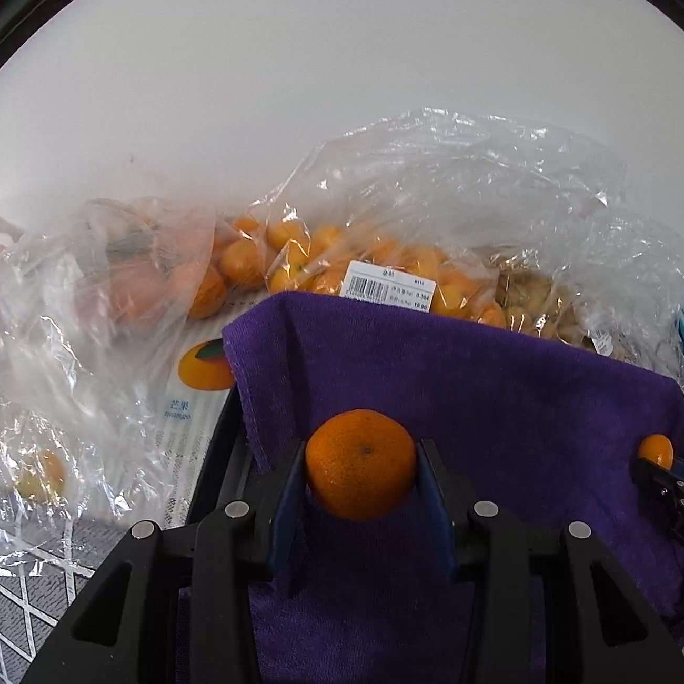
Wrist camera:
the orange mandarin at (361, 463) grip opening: 1.4 in
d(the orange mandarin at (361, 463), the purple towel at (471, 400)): 4.0 in
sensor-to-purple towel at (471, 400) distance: 7.0 in
